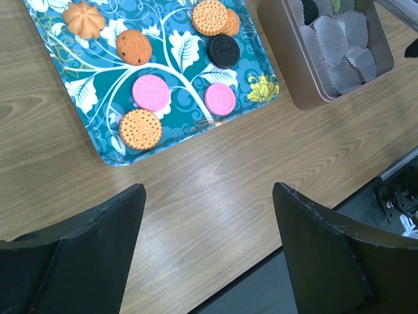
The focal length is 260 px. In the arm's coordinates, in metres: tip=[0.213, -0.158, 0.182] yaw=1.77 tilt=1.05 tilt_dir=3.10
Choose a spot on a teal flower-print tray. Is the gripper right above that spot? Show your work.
Teal flower-print tray: at (184, 120)
Where the gripper would land: (156, 189)
Gap right in the image: about 0.033 m
Gap up in the image: about 0.087 m
Image right, in the arm's axes = (cos(yaw), sin(yaw)) = (cos(1.77), sin(1.77)) = (-0.198, 0.980)
Image up, in the arm's axes = (-sin(yaw), cos(yaw)) = (-0.980, -0.198)
Move = gap right * image right + gap up * image up = 0.033 * (-0.198, 0.980) + 0.087 * (-0.980, -0.198) = (-0.092, 0.015) m
Goal = tip + move = (0.213, -0.158) + (-0.092, 0.015) = (0.121, -0.143) m
Distance to move = sqrt((-0.092)^2 + 0.015^2) = 0.093 m
Lined up (within 0.02 m)? 0.093 >= 0.02, so no
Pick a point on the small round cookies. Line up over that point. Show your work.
Small round cookies: at (151, 92)
Where the gripper would land: (156, 189)
Gap right in the image: about -0.010 m
Gap up in the image: about 0.117 m
Image right, in the arm's axes = (cos(yaw), sin(yaw)) = (cos(1.77), sin(1.77)) = (-0.198, 0.980)
Image up, in the arm's axes = (-sin(yaw), cos(yaw)) = (-0.980, -0.198)
Move = gap right * image right + gap up * image up = -0.010 * (-0.198, 0.980) + 0.117 * (-0.980, -0.198) = (-0.113, -0.033) m
Goal = tip + move = (0.213, -0.158) + (-0.113, -0.033) = (0.100, -0.191) m
Distance to move = sqrt((-0.113)^2 + (-0.033)^2) = 0.118 m
Lined up to begin with (within 0.02 m)? 0.118 >= 0.02, so no
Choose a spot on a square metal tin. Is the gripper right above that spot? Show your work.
Square metal tin: at (285, 59)
Where the gripper would land: (156, 189)
Gap right in the image: about 0.186 m
Gap up in the image: about 0.193 m
Image right, in the arm's axes = (cos(yaw), sin(yaw)) = (cos(1.77), sin(1.77)) = (-0.198, 0.980)
Image up, in the arm's axes = (-sin(yaw), cos(yaw)) = (-0.980, -0.198)
Move = gap right * image right + gap up * image up = 0.186 * (-0.198, 0.980) + 0.193 * (-0.980, -0.198) = (-0.226, 0.144) m
Goal = tip + move = (0.213, -0.158) + (-0.226, 0.144) = (-0.013, -0.014) m
Distance to move = sqrt((-0.226)^2 + 0.144^2) = 0.268 m
Lined up (within 0.02 m)? 0.268 >= 0.02, so no
